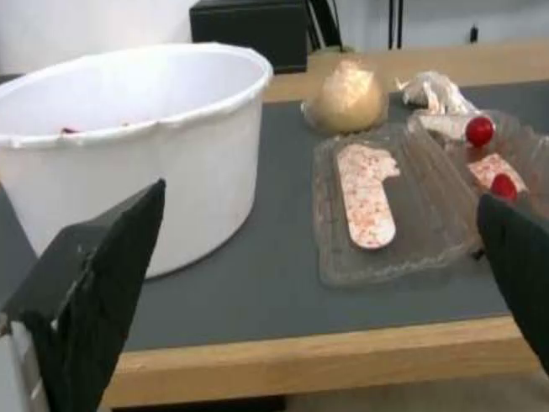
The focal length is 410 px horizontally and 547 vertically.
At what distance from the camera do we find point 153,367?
10.00 inches

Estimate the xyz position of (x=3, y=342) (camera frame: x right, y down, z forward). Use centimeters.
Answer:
(-4.7, 1.8, 7.2)

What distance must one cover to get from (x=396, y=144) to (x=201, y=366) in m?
0.276

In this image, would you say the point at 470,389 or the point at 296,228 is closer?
the point at 296,228

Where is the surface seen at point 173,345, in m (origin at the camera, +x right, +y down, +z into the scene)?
(-0.064, 0.067, 0.261)

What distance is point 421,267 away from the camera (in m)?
0.285

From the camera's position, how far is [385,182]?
1.210 feet

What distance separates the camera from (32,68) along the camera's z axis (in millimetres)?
868

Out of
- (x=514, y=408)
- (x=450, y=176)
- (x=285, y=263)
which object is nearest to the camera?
(x=285, y=263)

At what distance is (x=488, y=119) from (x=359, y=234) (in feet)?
0.609

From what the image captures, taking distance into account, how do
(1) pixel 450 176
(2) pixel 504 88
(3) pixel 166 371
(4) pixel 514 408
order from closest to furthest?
(3) pixel 166 371 → (1) pixel 450 176 → (2) pixel 504 88 → (4) pixel 514 408

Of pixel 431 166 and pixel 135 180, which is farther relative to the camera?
pixel 431 166

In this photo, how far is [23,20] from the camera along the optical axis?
835 mm

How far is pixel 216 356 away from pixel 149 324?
0.181ft

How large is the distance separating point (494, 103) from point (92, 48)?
2.487 feet

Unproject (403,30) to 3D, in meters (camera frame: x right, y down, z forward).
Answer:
(0.981, -0.995, 3.033)

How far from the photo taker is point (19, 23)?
83.8cm

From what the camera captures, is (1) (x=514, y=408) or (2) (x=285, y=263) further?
(1) (x=514, y=408)

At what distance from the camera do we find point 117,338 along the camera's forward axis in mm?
98

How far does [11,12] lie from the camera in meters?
0.831

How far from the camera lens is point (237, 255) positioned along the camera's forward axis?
1.056 feet

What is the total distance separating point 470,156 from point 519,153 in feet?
0.144

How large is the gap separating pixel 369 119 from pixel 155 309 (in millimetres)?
307
